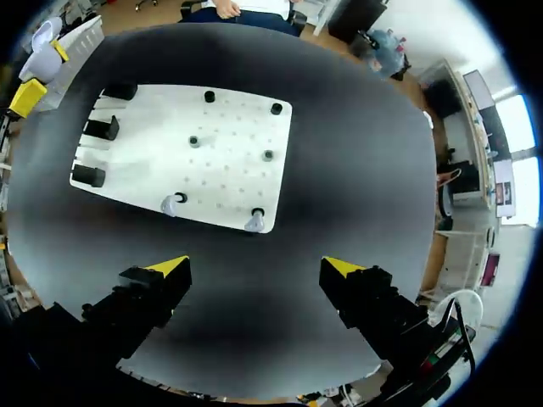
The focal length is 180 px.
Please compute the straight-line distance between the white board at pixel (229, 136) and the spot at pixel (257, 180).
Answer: around 58 mm
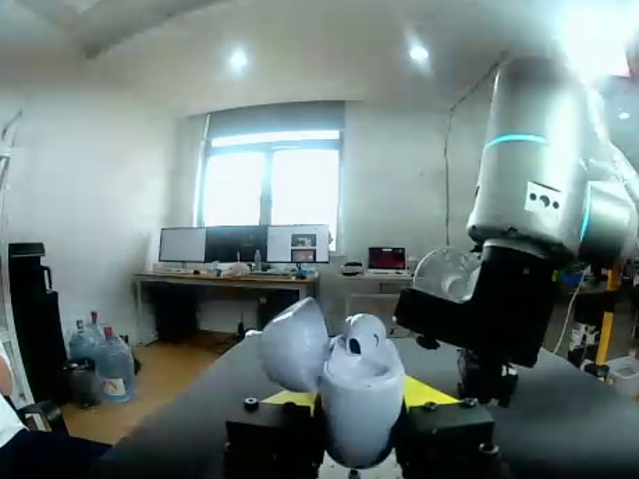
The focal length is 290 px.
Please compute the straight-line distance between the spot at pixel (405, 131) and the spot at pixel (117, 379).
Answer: around 3256 mm
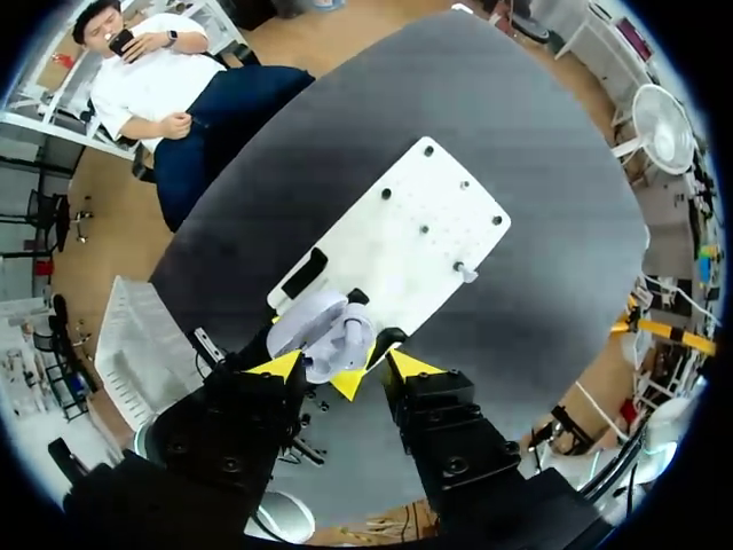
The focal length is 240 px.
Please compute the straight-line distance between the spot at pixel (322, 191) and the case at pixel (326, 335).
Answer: around 217 mm
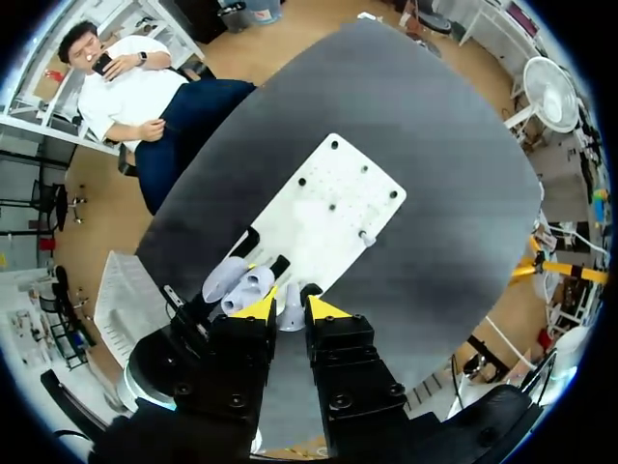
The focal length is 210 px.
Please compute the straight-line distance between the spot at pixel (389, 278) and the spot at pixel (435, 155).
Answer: around 233 mm
